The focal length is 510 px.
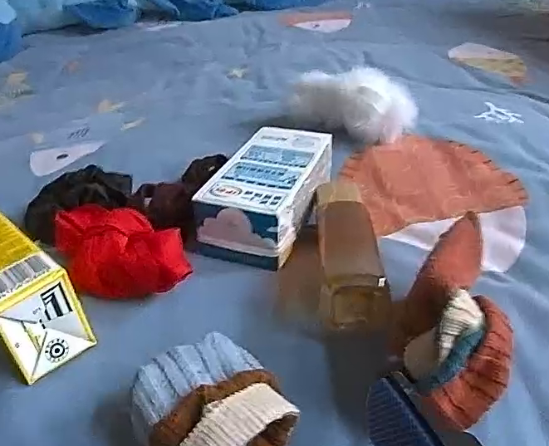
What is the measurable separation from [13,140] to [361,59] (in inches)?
17.29

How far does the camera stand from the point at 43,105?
62.5 centimetres

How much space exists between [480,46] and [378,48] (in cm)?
16.1

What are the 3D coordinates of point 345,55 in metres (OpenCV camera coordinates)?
(0.101, -0.222, 0.657)

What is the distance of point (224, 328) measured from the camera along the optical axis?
0.240m

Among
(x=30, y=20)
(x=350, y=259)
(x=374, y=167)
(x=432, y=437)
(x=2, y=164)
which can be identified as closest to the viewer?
(x=432, y=437)

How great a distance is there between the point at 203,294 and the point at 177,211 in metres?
0.058

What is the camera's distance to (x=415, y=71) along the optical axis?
0.583 m

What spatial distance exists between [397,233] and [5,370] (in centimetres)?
23.3

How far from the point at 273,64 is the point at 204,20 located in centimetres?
39.0

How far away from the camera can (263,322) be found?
0.243m

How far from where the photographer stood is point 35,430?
18.9 centimetres

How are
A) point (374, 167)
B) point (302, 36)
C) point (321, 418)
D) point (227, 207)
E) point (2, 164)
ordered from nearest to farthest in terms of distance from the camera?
point (321, 418), point (227, 207), point (374, 167), point (2, 164), point (302, 36)

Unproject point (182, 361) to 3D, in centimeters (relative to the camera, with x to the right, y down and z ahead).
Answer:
(-3.2, 5.0, 17.9)

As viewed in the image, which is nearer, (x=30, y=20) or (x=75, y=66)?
(x=75, y=66)

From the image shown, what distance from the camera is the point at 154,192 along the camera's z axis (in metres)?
0.300

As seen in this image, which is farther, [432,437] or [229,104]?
[229,104]

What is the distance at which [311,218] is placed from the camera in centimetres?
30.8

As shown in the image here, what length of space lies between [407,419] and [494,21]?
88.1 cm

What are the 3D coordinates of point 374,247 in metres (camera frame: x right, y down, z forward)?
(0.048, 0.011, 0.238)

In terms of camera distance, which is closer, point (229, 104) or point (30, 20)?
point (229, 104)

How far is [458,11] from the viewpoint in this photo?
33.68 inches

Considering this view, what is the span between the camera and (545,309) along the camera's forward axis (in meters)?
0.227
